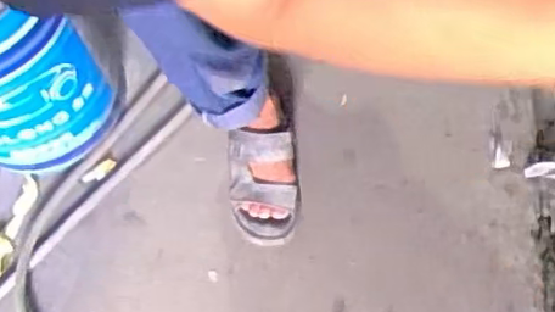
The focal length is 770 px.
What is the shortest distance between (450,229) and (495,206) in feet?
0.25

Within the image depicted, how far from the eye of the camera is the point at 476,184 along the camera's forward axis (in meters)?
1.18

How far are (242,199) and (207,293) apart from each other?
149 millimetres

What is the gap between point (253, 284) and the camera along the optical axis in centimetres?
116.7

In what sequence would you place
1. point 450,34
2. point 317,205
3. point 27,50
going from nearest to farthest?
point 450,34, point 27,50, point 317,205

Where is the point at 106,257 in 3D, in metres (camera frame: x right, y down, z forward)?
(-0.258, 0.156, 1.217)

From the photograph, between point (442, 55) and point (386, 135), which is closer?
point (442, 55)

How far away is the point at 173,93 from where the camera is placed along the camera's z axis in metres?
1.33

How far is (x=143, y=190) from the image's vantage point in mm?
1250

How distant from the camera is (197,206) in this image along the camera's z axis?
1.23 metres

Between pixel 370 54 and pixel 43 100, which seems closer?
pixel 370 54

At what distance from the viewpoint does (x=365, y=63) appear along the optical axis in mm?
345

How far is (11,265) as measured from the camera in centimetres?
122.3

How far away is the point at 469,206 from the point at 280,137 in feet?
1.01

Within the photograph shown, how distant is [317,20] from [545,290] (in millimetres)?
859

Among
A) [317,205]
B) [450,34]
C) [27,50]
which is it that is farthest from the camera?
[317,205]

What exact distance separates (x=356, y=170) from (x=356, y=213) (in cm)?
7.4

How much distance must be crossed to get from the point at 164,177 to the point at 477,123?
503 mm

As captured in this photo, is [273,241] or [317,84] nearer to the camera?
[273,241]

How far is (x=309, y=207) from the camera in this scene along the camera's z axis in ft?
3.92

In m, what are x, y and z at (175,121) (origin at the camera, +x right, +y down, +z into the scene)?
(-0.162, -0.056, 1.288)

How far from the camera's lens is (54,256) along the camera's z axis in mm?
1205

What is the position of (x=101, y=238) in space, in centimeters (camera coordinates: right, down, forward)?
(-26.7, 12.7, 122.7)
